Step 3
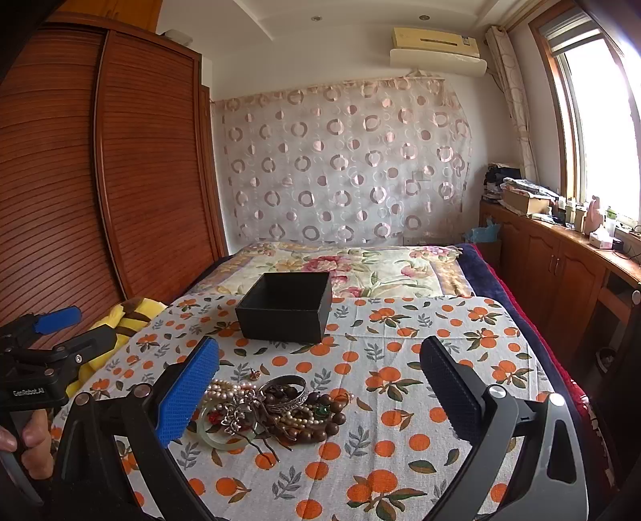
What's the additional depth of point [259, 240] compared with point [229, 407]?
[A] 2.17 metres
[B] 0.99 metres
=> [A]
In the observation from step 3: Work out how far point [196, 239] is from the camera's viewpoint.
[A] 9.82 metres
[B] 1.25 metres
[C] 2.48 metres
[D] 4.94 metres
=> [B]
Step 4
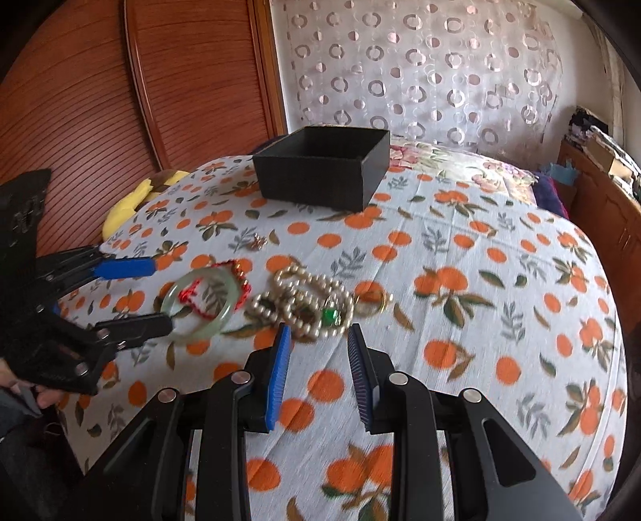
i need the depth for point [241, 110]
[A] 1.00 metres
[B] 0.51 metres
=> [A]
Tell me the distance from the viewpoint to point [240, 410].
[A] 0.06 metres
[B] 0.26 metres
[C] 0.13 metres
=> [A]
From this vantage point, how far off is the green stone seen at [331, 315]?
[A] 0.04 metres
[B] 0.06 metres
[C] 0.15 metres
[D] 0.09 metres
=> [C]
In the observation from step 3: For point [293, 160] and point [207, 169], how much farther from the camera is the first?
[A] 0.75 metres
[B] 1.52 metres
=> [A]
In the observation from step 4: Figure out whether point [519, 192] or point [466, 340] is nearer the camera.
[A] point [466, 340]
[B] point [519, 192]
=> [A]
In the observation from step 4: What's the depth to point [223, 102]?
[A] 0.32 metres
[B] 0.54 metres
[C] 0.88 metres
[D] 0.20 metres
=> [C]
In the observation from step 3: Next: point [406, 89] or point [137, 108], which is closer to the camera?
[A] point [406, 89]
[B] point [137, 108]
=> [B]
